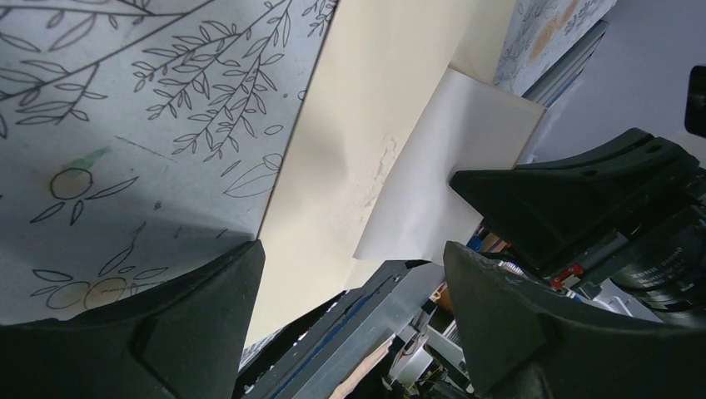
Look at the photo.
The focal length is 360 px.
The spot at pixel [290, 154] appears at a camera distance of 5.2 inches.
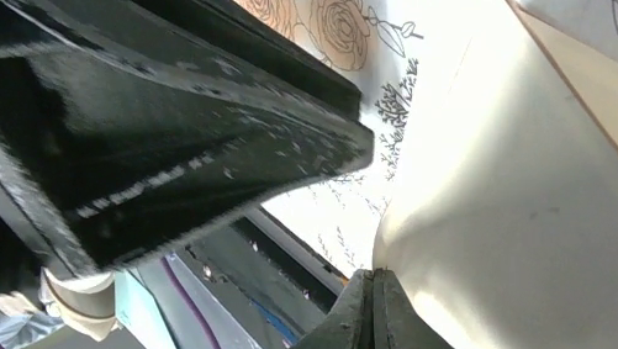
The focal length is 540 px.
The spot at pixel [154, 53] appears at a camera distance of 4.2 inches.
